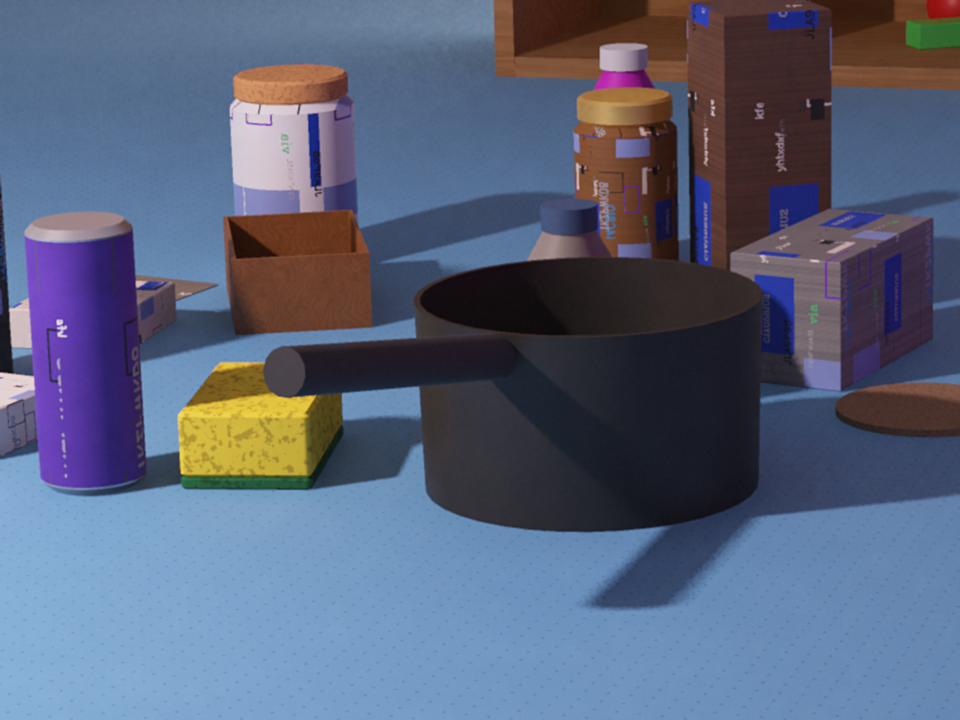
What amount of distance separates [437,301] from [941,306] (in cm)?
43.8

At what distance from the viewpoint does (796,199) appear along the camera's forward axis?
6.063 ft

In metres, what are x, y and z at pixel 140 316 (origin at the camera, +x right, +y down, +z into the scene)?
(-0.200, -0.026, 1.866)

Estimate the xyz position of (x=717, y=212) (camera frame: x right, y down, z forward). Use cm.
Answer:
(13.9, -8.6, 185.2)

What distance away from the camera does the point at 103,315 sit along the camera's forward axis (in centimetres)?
154.8

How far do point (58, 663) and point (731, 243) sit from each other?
0.634m

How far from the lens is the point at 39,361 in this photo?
61.45 inches

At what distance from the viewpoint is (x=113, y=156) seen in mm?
2456

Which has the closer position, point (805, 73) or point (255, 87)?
point (805, 73)

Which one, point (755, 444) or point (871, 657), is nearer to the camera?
point (871, 657)

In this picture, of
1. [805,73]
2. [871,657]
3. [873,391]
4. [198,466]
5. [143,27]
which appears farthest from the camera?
[143,27]

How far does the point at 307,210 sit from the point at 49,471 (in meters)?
0.482

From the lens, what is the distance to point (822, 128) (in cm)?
184.2

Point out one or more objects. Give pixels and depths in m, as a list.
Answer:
- can (86, 352): 1.549 m
- box (841, 295): 1.707 m

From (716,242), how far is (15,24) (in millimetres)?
1466

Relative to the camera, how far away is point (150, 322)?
6.175ft

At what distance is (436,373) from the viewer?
1.419 m

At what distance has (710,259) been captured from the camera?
187.2 cm
